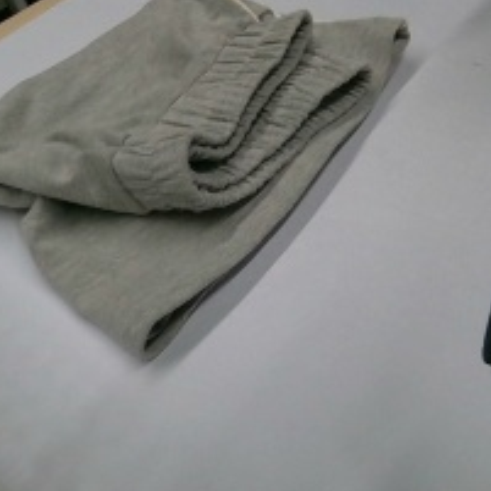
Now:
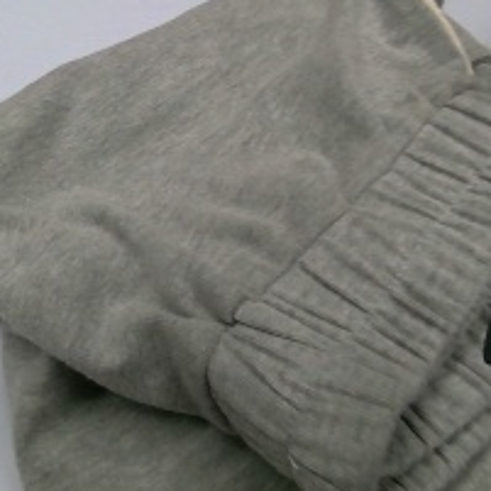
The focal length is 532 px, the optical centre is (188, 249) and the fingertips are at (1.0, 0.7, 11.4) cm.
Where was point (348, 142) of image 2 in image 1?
[184, 67]
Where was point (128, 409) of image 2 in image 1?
[90, 225]
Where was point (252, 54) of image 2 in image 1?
[135, 50]
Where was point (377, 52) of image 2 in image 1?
[202, 25]
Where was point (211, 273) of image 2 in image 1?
[112, 133]
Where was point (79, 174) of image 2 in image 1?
[43, 131]
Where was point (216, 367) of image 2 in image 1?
[115, 159]
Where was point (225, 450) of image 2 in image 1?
[144, 225]
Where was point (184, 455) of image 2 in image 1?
[122, 234]
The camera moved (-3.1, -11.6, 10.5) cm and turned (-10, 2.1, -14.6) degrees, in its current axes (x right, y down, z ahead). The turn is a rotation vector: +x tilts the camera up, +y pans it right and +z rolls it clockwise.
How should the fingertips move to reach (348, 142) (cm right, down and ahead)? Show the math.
In image 1: (184, 67)
Lens distortion: small
With the camera's turn undone = (184, 67) rotated by (10, -2.1, 14.6) degrees = (226, -40)
Shift in y = -40 - 142 = -182 px
Pixels from centre = -40 - 249 = -289 px
Depth = (focal length * move down - pixels from centre * move ahead) / shift = (532 * (-11.6) - (-289) * 10.5) / (-182) = (-6171.2 - (-3034.5)) / (-182) = -3136.7 / (-182) = 17.2 cm
Right of the camera = (x - centre x) * depth / focal length = (348 - 188) * 17.2 / 532 = 5.2 cm
Down from the camera = (y - centre y) * depth / focal length = (142 - 249) * 17.2 / 532 = -3.5 cm
From the fingertips = (right, down, depth) - fingertips = (5.2, -3.5, 17.2) - (1.0, 0.7, 11.4) = (4.2, -4.2, 5.8) cm
Between the fingers? no
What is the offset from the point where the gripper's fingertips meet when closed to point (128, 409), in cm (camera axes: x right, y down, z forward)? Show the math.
In image 1: (90, 225)
Lens distortion: small
With the camera's turn undone = (90, 225) rotated by (10, -2.1, 14.6) degrees = (88, 103)
Shift in y = 103 - 409 = -306 px
Pixels from centre = 103 - 249 = -146 px
Depth = (focal length * move down - pixels from centre * move ahead) / shift = (532 * (-11.6) - (-146) * 10.5) / (-306) = (-6171.2 - (-1533)) / (-306) = -4638.2 / (-306) = 15.2 cm
Right of the camera = (x - centre x) * depth / focal length = (128 - 188) * 15.2 / 532 = -1.7 cm
Down from the camera = (y - centre y) * depth / focal length = (409 - 249) * 15.2 / 532 = 4.6 cm
From the fingertips = (right, down, depth) - fingertips = (-1.7, 4.6, 15.2) - (1.0, 0.7, 11.4) = (-2.7, 3.9, 3.8) cm
Between the fingers? no
